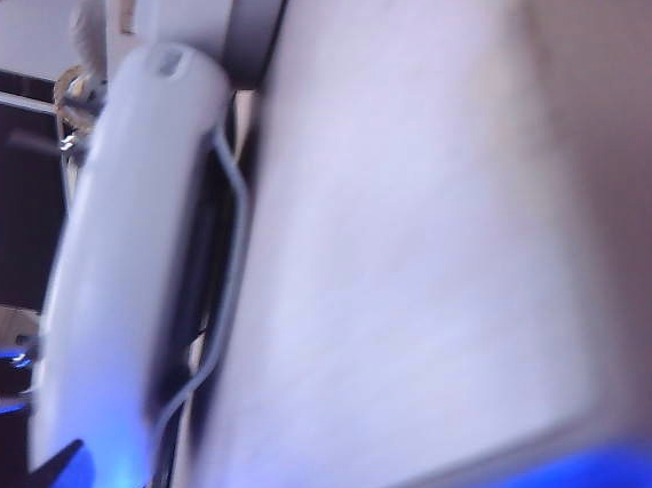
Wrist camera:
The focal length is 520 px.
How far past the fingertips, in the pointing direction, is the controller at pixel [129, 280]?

2.9 inches.

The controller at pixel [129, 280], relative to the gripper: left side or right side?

Left.

